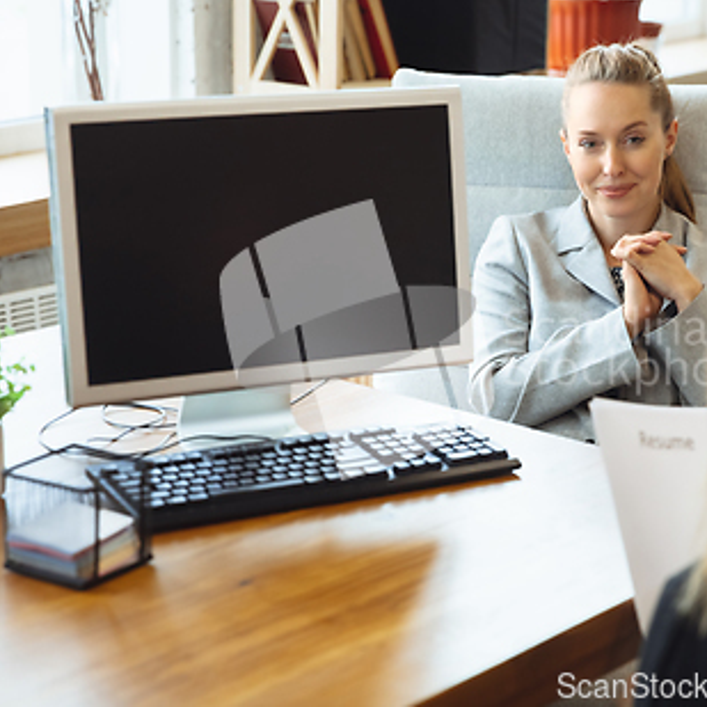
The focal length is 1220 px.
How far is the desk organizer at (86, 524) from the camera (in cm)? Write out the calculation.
Edges: (5, 516), (148, 516)
Actual size ≈ 13.3 cm
Size in the image = 148 - 5 = 143 px
Depth = focal length × actual size / size in the image = 1220 × 13.3 / 143 = 113.5 cm
